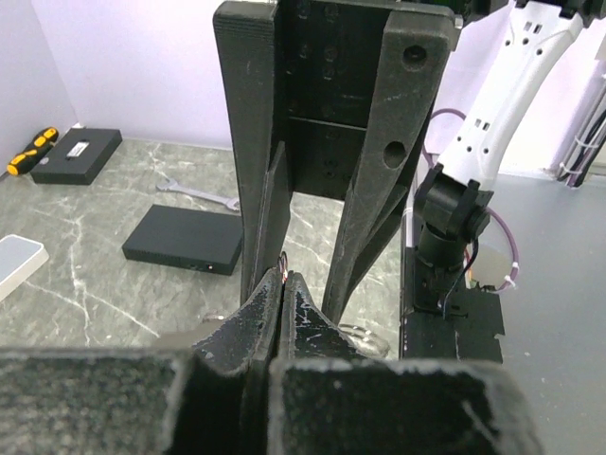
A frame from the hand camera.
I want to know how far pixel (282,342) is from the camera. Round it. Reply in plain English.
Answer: Its depth is about 0.08 m.
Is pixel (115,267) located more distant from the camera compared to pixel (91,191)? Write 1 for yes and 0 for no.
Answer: 0
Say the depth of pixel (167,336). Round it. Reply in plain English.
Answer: Somewhere near 0.49 m.
